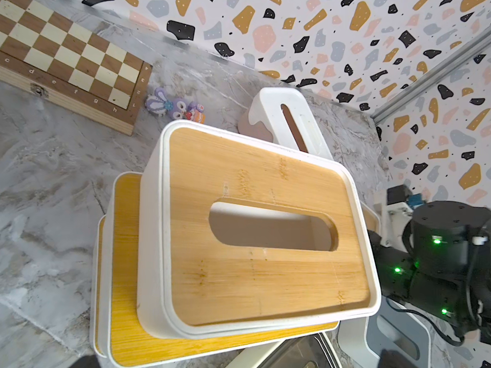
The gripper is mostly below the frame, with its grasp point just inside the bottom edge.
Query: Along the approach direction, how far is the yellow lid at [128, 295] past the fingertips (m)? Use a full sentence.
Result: Moving straight along its axis, the tool tip reaches the level of the yellow lid at [128, 295] after 0.078 meters.
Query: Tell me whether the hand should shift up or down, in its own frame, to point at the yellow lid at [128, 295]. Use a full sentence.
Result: To aim directly at the yellow lid at [128, 295], the end effector must shift, in its own frame, down.
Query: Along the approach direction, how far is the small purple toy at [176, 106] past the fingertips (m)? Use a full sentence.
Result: Moving straight along its axis, the tool tip reaches the level of the small purple toy at [176, 106] after 0.419 meters.
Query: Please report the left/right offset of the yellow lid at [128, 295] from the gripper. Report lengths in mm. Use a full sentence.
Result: The sideways correction needed to align the end effector with the yellow lid at [128, 295] is 74 millimeters to the left.
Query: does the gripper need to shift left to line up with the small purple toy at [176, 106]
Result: Yes.
